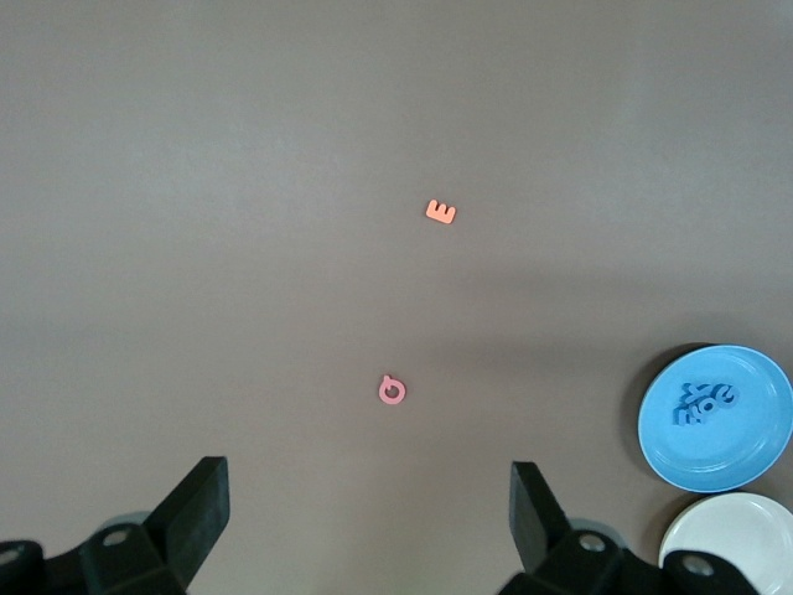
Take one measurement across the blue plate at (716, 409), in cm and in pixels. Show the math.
True size ≈ 19.4 cm
Edge pixels: (715, 346), (715, 491)
Size in pixels = 491 − 346 = 145 px
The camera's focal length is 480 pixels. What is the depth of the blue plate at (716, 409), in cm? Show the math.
Depth = focal length × true size / size in pixels = 480 × 19.4 / 145 = 64.2 cm
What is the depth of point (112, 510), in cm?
64.1
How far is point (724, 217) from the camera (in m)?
0.59
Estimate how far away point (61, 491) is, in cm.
63.6
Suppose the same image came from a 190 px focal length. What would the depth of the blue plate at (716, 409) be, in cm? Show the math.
Depth = focal length × true size / size in pixels = 190 × 19.4 / 145 = 25.4 cm
